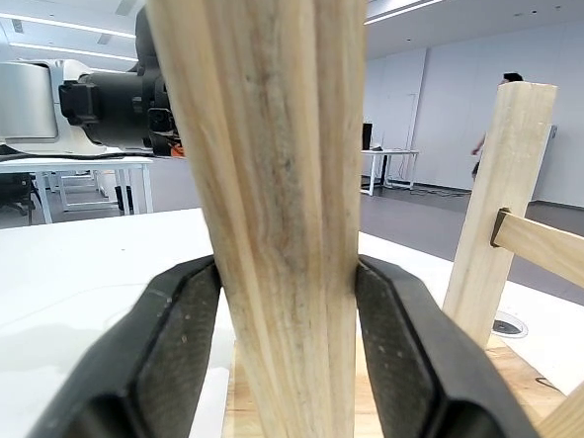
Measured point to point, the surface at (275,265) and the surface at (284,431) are 7.3 centimeters apart.
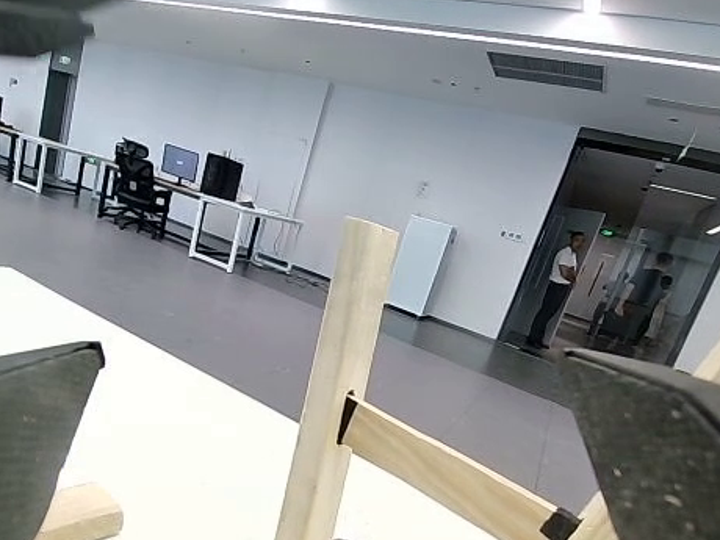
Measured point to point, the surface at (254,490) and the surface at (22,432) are 35.0 centimeters apart.
